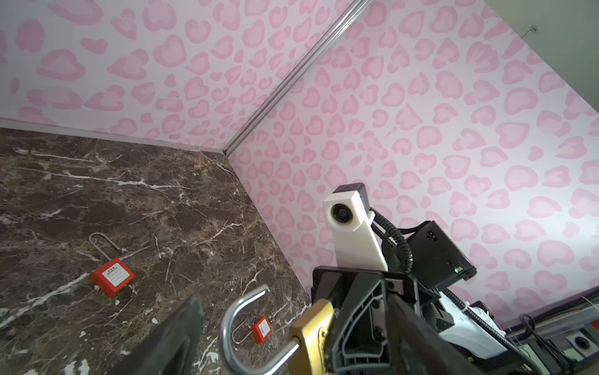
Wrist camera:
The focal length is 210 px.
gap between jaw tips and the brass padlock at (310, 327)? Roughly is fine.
about 0.05 meters
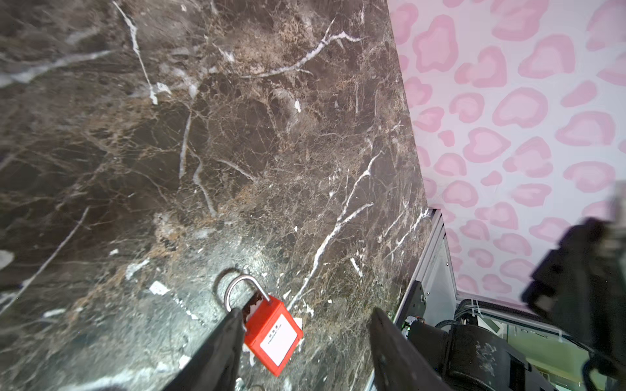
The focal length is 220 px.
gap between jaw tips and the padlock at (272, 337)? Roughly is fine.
about 0.11 meters
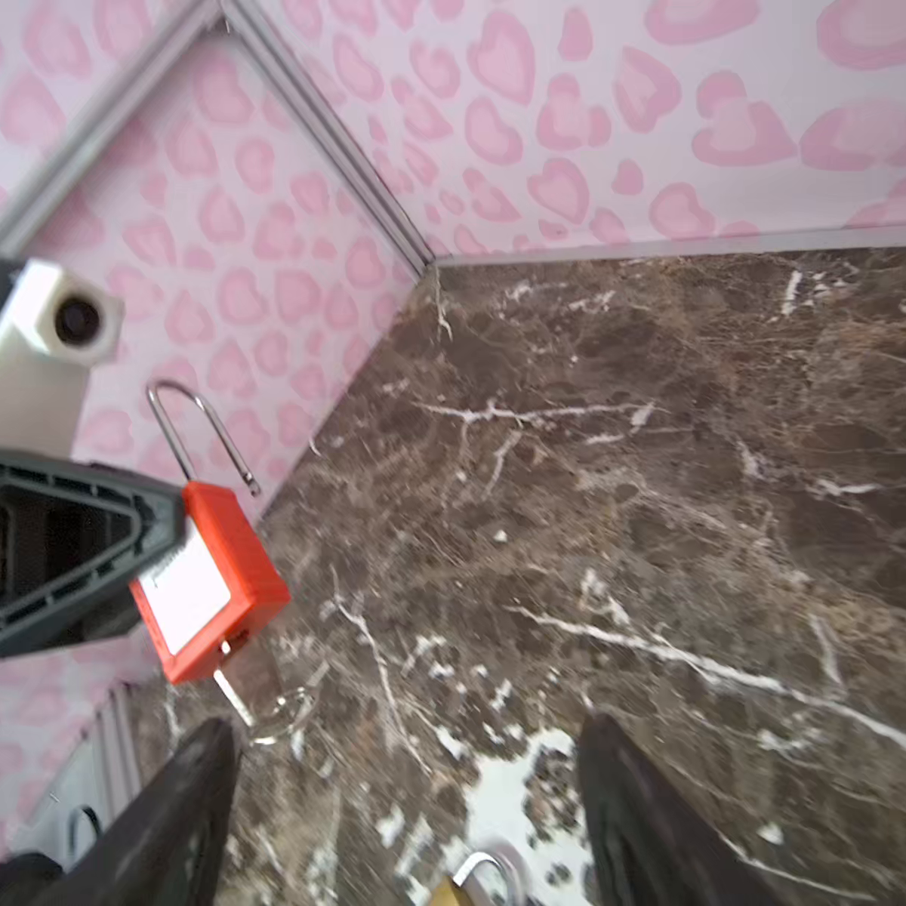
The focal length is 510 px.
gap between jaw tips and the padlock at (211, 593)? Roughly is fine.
about 0.08 meters
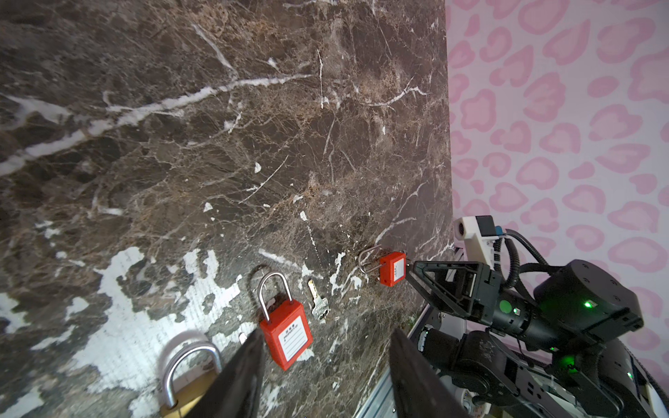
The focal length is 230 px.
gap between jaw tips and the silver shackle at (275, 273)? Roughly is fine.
about 0.13 meters
